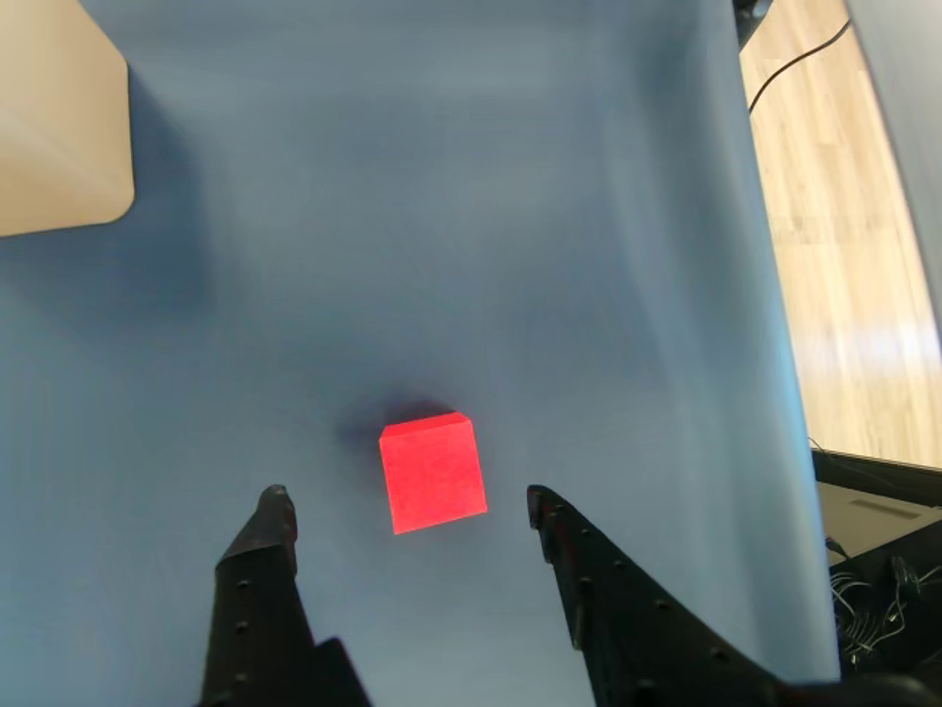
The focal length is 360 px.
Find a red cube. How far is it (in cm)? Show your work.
Pixel: (430, 455)
Edges: (385, 480), (478, 463)
Size in pixels = sqrt((478 - 385)**2 + (480 - 463)**2) = 95 px
Physical size ~ 3.4 cm
Depth = focal length * physical size / size in pixels = 360 * 3.4 / 95 = 12.9 cm
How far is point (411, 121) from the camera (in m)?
0.169
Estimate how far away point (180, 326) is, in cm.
15.1
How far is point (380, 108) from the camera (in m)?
0.167
